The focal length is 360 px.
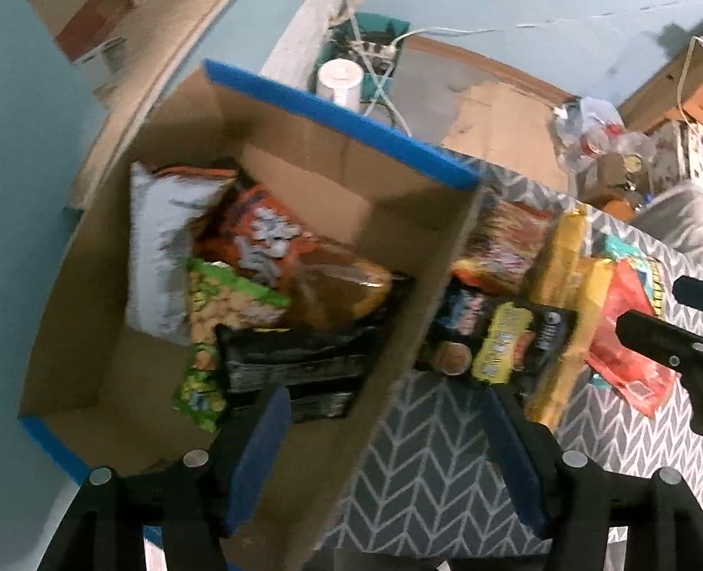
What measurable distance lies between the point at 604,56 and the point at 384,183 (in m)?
1.288

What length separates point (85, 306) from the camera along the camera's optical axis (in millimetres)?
211

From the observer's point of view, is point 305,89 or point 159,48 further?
point 305,89

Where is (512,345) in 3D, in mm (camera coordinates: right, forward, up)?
(118, 238, -44)

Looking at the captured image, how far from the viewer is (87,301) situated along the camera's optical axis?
21.1 cm

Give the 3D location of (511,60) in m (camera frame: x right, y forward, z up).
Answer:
(0.589, 1.058, 0.877)

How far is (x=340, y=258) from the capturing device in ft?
0.747

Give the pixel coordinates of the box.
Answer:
(418,270)

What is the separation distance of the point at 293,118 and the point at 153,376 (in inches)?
9.29

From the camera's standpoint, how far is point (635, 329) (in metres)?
0.116

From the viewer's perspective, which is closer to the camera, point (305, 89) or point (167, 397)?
point (167, 397)

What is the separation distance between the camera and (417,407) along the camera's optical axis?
27.4cm

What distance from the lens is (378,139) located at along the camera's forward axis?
20.9cm

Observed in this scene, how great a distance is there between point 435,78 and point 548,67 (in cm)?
45.6

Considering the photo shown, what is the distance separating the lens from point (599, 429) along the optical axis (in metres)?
0.274

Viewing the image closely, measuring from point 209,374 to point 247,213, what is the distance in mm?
107

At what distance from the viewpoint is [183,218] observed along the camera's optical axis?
19.8 cm

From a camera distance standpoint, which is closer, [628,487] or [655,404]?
[628,487]
